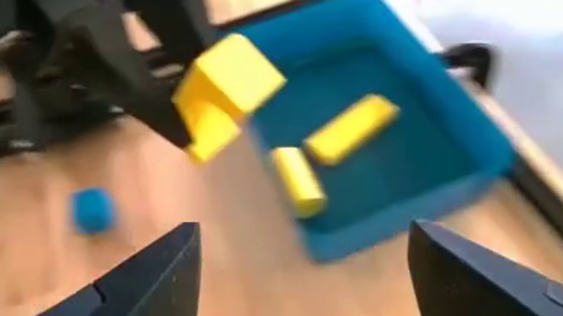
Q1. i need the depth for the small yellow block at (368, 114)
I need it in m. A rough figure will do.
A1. The camera sees the small yellow block at (368, 114) at a depth of 0.48 metres.

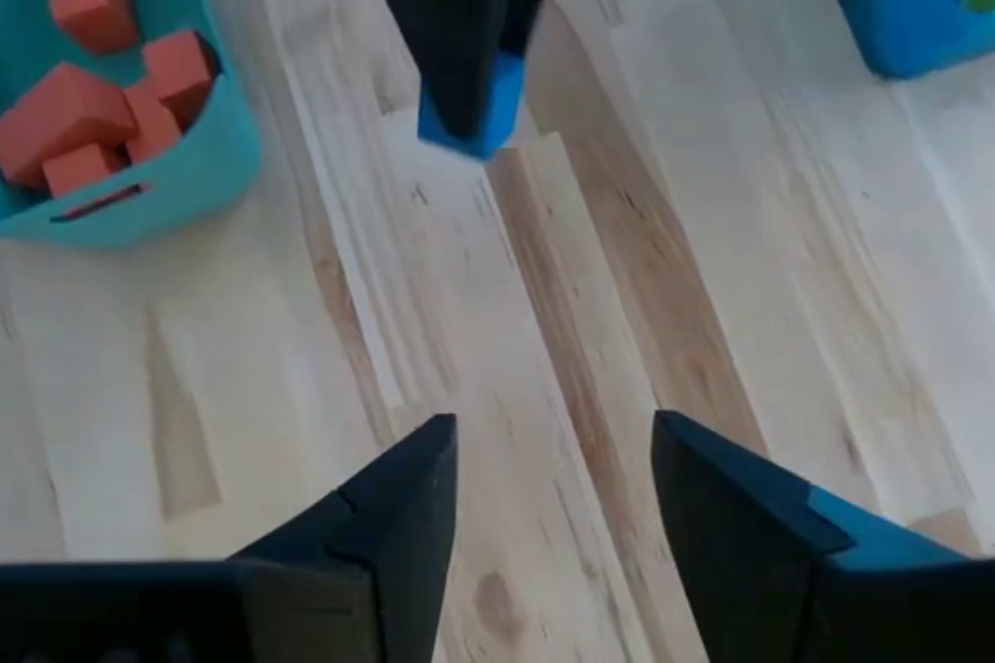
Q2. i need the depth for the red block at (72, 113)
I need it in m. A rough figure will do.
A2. The camera sees the red block at (72, 113) at a depth of 0.28 metres.

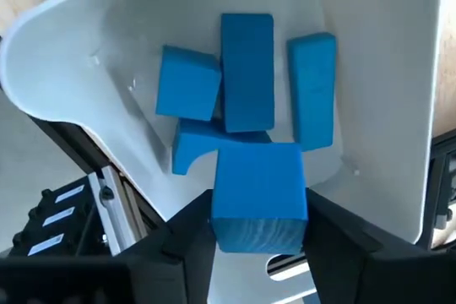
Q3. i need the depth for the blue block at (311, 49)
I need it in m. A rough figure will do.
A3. The camera sees the blue block at (311, 49) at a depth of 0.15 metres.

